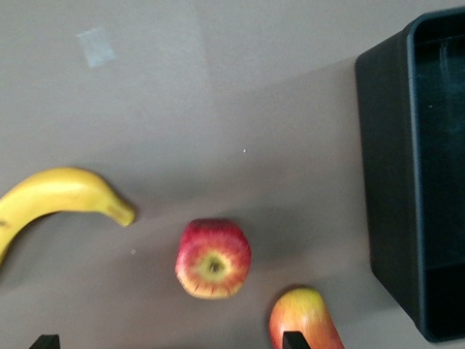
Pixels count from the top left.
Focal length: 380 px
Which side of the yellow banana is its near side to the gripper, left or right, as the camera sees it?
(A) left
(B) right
(B) right
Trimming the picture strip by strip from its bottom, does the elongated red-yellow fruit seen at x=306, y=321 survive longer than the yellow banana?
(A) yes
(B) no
(B) no
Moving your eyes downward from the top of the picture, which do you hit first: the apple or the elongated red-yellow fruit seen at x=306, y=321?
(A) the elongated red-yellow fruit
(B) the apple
(B) the apple
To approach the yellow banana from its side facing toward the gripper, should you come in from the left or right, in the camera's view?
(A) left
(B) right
(B) right
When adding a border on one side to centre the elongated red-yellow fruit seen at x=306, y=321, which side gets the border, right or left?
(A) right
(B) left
(A) right
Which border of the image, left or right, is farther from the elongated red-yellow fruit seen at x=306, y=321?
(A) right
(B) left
(B) left
